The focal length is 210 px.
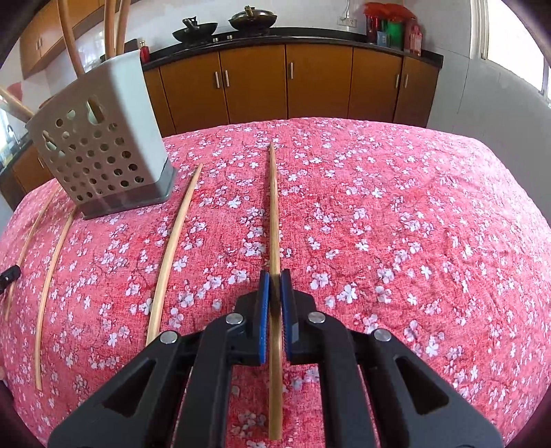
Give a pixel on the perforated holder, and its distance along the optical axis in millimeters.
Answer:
[103, 151], 127 millimeters

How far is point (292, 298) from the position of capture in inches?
3.60

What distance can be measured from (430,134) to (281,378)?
0.411m

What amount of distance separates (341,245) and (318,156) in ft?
0.374

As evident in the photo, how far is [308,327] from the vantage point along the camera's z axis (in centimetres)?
7.3

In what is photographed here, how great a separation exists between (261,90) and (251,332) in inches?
51.30

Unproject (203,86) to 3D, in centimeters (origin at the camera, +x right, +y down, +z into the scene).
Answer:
(-42.0, -80.6, 100.6)

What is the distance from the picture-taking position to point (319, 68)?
98.3 centimetres

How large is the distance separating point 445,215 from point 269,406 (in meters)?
0.209

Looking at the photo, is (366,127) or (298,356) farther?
(366,127)

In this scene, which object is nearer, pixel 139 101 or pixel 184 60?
pixel 139 101

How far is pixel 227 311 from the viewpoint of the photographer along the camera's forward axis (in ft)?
0.377

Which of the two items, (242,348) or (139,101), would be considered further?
(139,101)

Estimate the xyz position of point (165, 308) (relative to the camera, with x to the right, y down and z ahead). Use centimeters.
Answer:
(-7.0, 5.4, 11.5)

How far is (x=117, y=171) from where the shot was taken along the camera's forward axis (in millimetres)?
148

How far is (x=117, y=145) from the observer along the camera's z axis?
12.8 centimetres

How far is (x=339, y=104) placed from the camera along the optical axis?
46.19 inches

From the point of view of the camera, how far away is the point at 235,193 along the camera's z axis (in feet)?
0.592
